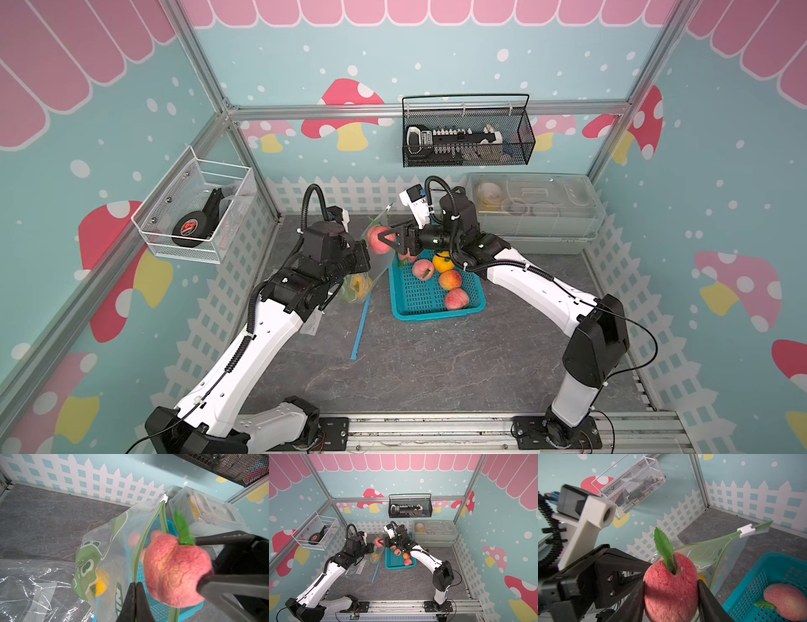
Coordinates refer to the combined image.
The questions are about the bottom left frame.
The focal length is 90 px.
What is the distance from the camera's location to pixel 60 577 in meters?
0.303

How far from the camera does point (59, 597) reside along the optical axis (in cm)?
28.2

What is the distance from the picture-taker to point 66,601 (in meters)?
0.283

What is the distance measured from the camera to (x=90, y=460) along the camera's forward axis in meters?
0.381

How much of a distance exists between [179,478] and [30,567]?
27.50 inches

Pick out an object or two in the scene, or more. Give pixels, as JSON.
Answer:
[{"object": "pink-red peach", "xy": [174, 570]}, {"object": "yellow fruit", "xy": [100, 586]}, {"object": "zip-top bag", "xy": [110, 544]}]

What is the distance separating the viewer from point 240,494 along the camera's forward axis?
1.968 feet

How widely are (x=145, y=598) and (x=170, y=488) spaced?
586mm

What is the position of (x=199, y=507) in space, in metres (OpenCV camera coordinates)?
(0.278, -0.115, 0.410)

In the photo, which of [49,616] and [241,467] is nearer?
[49,616]

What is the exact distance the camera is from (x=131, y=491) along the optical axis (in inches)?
20.51

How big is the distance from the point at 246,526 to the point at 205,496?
271 mm

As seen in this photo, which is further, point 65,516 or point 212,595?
point 65,516

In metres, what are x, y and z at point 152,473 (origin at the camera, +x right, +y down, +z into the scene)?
(0.084, -0.281, 0.456)

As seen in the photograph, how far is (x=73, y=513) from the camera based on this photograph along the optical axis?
413 millimetres

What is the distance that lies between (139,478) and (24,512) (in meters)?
0.486

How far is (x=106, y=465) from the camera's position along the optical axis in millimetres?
404
